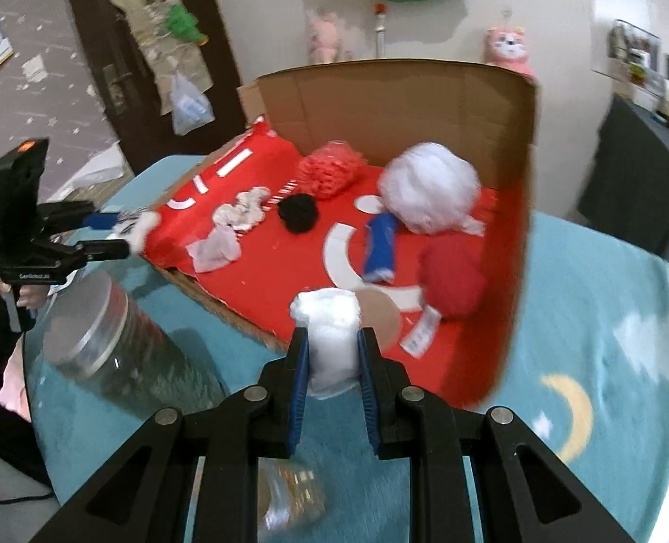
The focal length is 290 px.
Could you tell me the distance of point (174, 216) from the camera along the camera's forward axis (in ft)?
1.03

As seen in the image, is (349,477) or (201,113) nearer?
(349,477)

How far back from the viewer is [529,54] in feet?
2.10

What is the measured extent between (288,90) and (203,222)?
0.679 ft

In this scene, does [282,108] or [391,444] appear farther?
[282,108]

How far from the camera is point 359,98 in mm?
298

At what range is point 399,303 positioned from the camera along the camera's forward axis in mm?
218

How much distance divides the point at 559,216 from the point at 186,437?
143.8 cm

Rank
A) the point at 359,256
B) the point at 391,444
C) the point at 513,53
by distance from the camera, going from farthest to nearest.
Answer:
the point at 513,53
the point at 359,256
the point at 391,444

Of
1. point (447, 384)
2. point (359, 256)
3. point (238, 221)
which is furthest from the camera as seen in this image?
point (238, 221)

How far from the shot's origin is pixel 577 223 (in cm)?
96.8

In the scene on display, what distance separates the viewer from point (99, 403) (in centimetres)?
19.6

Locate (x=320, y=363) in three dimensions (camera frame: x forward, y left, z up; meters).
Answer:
(0.111, 0.005, -0.036)

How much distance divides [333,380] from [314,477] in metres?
0.09

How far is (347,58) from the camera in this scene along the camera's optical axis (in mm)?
1029

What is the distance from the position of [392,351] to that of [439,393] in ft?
0.14

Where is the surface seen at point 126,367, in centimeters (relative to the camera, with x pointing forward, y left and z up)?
(10.5, 9.5, -4.5)

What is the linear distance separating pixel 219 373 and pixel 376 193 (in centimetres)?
24.2

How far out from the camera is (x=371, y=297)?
0.21 metres

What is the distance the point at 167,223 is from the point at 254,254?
0.421 feet

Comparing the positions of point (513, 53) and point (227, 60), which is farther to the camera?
point (227, 60)

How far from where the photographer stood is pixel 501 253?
21.3 centimetres

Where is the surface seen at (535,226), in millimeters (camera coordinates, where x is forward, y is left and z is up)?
(249, -208, 45)
